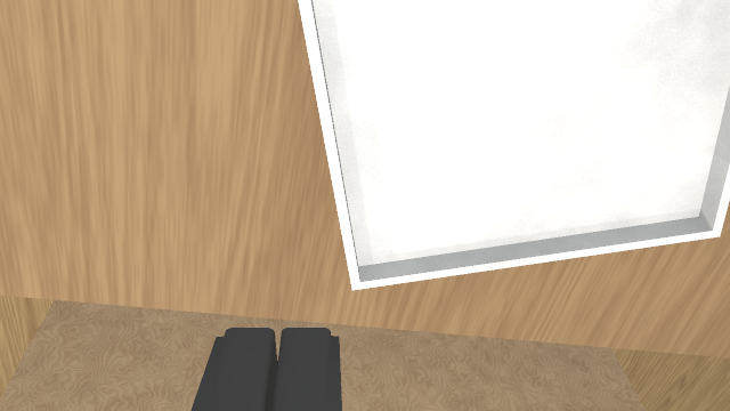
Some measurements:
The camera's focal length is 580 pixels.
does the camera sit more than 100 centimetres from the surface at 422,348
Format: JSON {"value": false}
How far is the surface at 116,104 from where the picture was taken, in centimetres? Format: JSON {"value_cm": 23.9}
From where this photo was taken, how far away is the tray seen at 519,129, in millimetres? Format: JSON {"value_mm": 256}
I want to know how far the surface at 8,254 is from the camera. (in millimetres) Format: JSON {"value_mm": 276}
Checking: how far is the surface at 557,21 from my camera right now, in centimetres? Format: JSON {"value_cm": 23.0}
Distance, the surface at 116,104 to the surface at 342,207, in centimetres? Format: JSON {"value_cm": 10.3}
